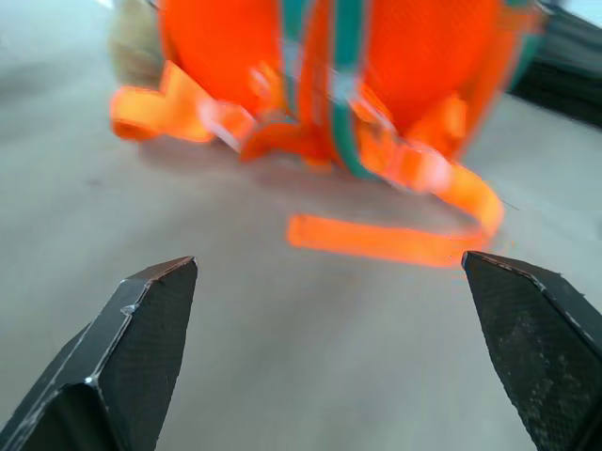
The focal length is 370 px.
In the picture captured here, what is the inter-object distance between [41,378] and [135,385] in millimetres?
15

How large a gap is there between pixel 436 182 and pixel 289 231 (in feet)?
0.333

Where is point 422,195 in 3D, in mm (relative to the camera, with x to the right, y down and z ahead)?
(92, -21, 268)

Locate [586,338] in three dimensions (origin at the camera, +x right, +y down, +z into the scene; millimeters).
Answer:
(48, 19, 60)

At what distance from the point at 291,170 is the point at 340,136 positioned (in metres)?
0.053

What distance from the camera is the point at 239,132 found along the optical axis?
0.851 feet

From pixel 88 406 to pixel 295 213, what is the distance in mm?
193

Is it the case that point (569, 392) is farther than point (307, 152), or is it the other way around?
point (307, 152)

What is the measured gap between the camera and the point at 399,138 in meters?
0.251

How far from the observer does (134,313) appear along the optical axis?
67 millimetres

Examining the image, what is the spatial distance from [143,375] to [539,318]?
3.01 inches

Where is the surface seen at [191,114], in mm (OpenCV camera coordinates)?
(-74, -79, 261)

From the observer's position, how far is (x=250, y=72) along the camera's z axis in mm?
248

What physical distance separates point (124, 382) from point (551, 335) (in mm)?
77

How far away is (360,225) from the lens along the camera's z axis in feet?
0.799

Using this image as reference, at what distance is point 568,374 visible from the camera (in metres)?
0.063

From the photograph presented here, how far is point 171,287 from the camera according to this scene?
0.085 meters

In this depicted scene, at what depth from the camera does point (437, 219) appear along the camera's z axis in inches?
10.04

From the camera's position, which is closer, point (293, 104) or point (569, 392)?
point (569, 392)

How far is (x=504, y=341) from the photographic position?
83 mm

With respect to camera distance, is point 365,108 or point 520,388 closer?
point 520,388
